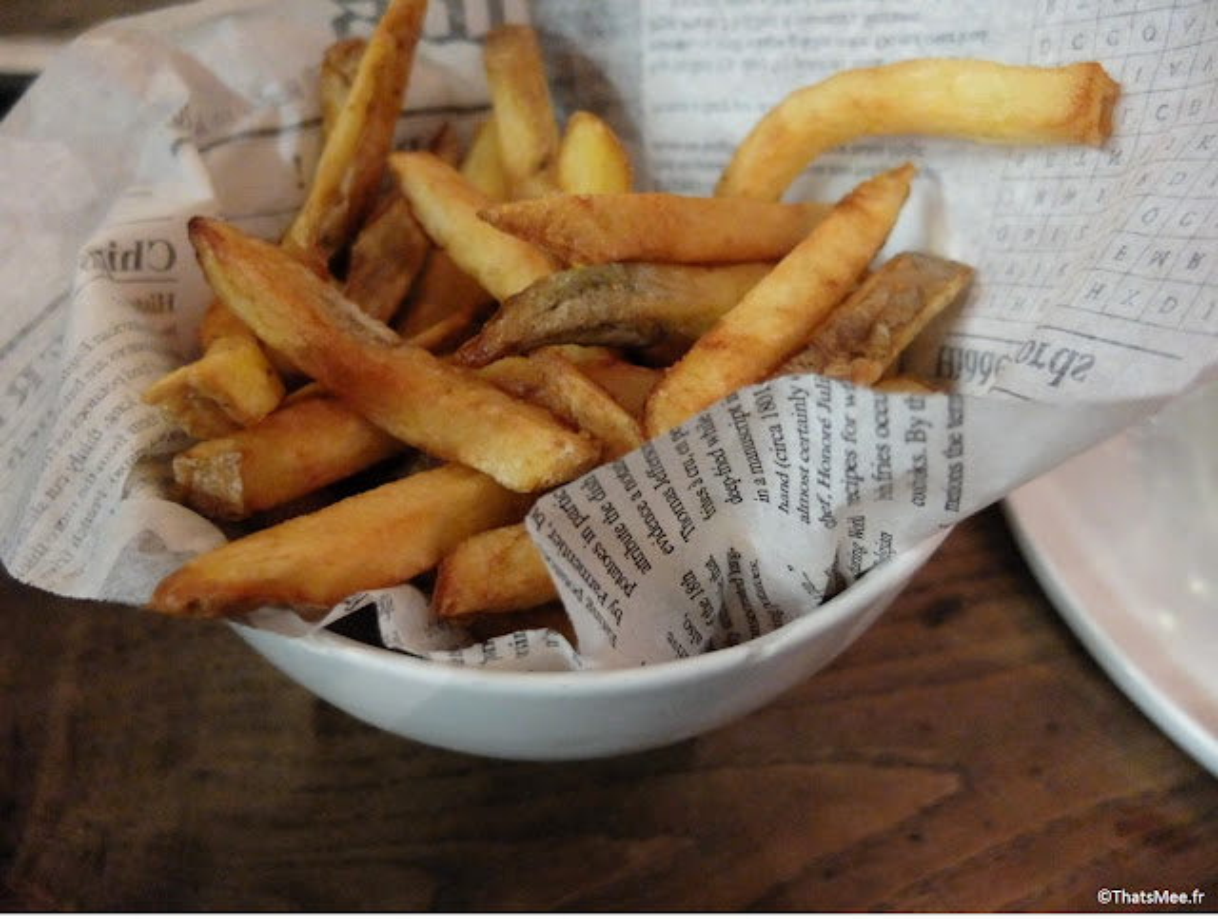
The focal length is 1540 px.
**The white ceramic bowl near (583, 693): more than 20 centimeters from the lens or not?**
Yes.

**What's the camera's distance to the bowl rim near (615, 676)?**
28.2 centimeters.

**Which object has the greater depth, point (960, 214) or the thick-cut fry near (385, 370)?**
Point (960, 214).

**Point (710, 446) — depth?**
29.1 centimeters.

**Tell me how far into the scene point (771, 400) sits, measured from the camera.**
28.7 centimeters.

**Camera distance of point (354, 442)?**
32.1 centimeters.

